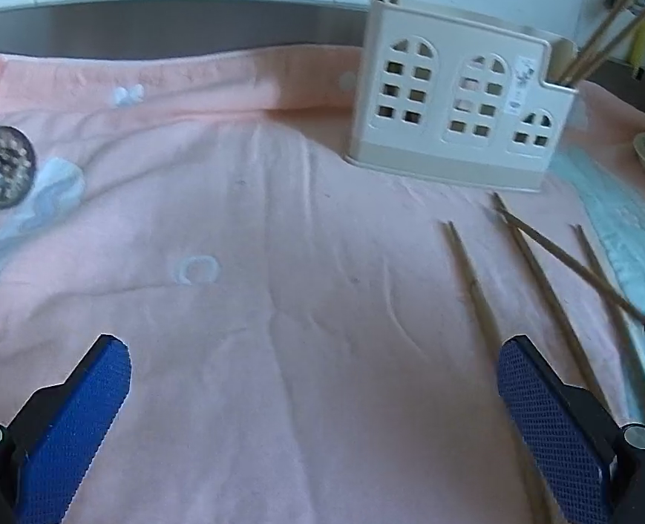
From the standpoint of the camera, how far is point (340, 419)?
20.6 centimetres

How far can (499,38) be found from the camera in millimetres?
303

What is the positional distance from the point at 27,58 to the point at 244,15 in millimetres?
237

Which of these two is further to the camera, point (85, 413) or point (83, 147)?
point (83, 147)

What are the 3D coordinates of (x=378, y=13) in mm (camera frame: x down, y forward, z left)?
(-185, 306, -43)

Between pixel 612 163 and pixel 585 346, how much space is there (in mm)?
352

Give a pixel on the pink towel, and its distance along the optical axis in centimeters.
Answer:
[234, 325], 24.0 centimeters

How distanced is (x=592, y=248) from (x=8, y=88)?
58.2cm

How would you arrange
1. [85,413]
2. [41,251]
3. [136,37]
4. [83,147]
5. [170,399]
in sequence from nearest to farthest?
[85,413], [170,399], [41,251], [83,147], [136,37]

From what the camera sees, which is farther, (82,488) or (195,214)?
(195,214)

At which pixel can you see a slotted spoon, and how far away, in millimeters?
(1, 174), 277 millimeters

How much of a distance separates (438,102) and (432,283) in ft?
0.51

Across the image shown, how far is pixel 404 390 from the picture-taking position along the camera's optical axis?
0.731 feet

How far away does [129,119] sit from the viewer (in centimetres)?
38.9

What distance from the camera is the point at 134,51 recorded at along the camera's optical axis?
0.40 metres

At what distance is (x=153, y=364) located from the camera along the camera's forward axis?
21.2cm

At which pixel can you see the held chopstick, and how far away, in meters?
(568, 260), 0.320 meters

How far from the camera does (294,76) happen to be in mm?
424

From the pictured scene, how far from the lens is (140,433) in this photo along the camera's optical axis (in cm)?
18.3

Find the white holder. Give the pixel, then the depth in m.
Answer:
(457, 102), 0.343 m

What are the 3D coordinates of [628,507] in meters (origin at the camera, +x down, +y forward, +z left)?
(0.040, 0.053, -0.048)
